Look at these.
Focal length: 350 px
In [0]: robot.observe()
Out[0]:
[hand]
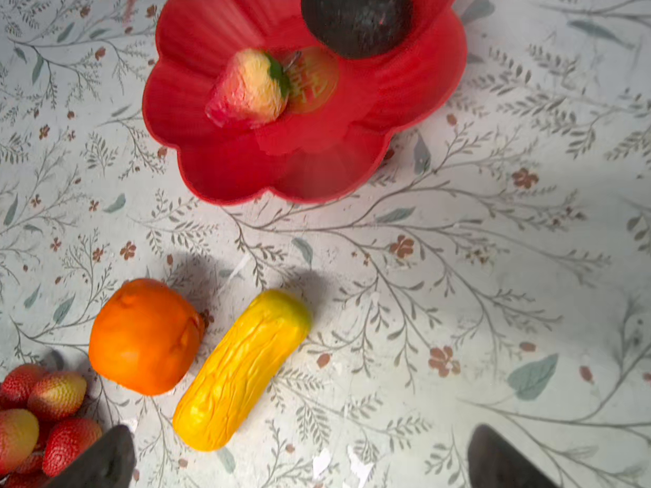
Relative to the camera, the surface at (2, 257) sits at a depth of 354 millimetres.
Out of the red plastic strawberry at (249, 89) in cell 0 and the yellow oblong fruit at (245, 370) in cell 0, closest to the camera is the yellow oblong fruit.
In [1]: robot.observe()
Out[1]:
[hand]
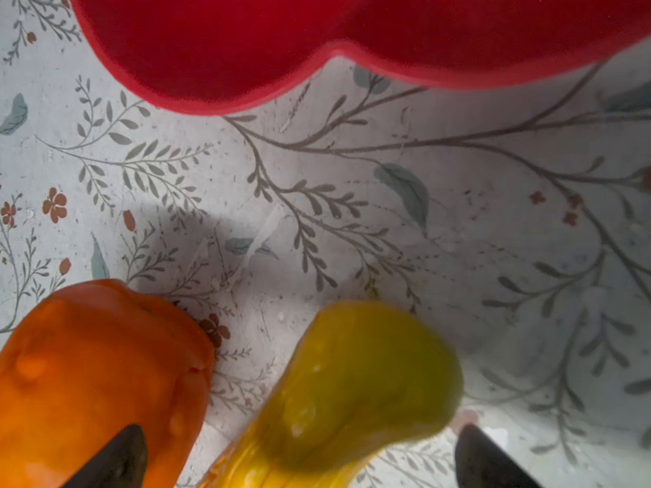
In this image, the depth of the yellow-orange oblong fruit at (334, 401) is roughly 92 millimetres.
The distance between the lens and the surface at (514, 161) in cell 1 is 115 millimetres.
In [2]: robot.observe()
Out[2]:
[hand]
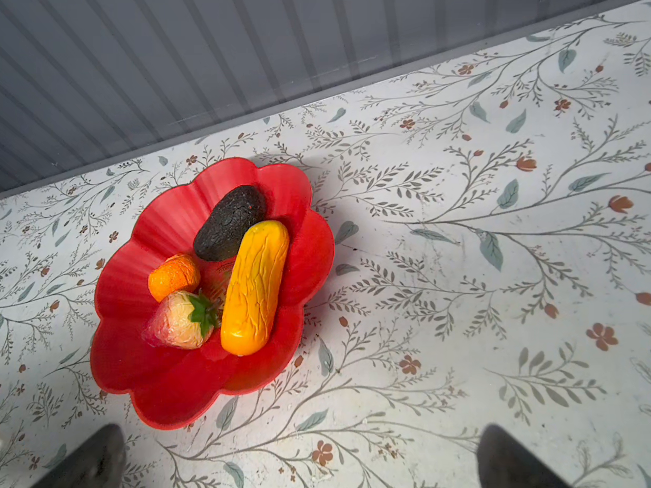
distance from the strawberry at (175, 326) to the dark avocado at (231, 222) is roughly 105 millimetres
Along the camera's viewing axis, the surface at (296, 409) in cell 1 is 97 millimetres out.
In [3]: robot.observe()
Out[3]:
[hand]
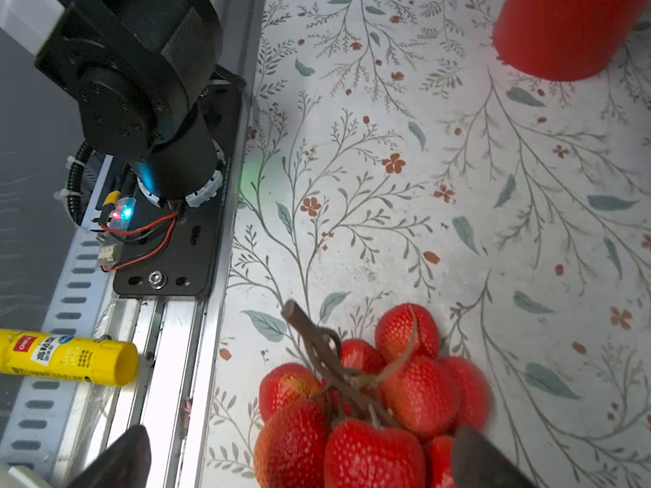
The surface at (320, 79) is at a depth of 343 millimetres.
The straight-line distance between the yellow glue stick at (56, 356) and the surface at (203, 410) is 93 millimetres.
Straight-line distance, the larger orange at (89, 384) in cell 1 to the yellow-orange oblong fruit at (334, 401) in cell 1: 70 millimetres.
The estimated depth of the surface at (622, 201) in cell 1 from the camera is 109 millimetres.
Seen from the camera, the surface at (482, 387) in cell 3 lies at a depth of 194 millimetres.
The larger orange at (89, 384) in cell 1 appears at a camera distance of 97 millimetres.
